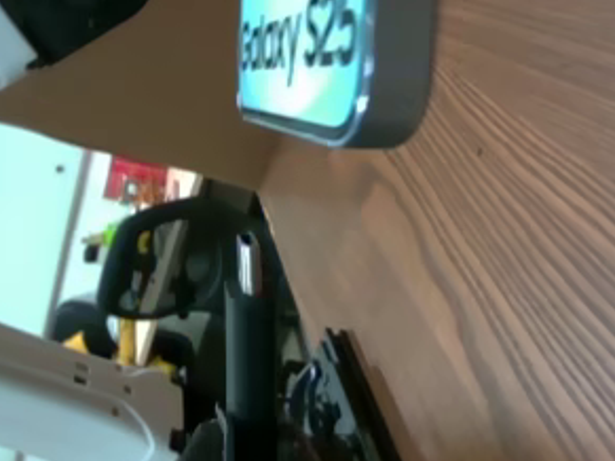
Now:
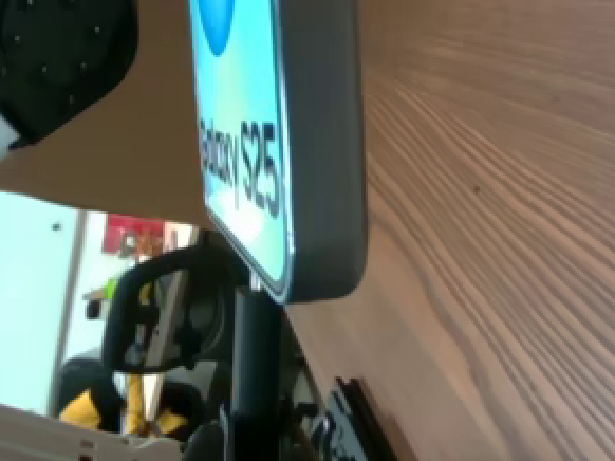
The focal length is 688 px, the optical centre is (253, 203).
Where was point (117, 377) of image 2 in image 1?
[111, 321]
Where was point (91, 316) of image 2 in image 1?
[89, 259]
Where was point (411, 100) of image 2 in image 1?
hidden
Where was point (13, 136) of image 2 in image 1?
[31, 55]
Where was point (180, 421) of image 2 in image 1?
[170, 368]
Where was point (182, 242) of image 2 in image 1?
[184, 192]
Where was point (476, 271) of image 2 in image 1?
[471, 231]
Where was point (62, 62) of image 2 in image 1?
out of view
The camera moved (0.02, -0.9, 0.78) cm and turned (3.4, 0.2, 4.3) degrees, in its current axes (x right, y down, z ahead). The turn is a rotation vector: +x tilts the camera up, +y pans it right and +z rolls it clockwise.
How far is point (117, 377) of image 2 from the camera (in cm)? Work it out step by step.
In image 1: (111, 321)
Lens distortion: small
Without the rotation = (111, 321) rotated by (-3.4, -0.2, -4.3) degrees = (118, 374)
Disparity in y = 374 - 377 = -3 px, too small to triangulate
Estimated depth ≈ 250.9 cm
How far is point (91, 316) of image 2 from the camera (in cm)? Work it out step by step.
In image 1: (89, 259)
Lens distortion: small
Without the rotation = (89, 259) rotated by (-3.4, -0.2, -4.3) degrees = (92, 313)
Disparity in y = 313 - 316 = -3 px, too small to triangulate
Estimated depth ≈ 244.2 cm
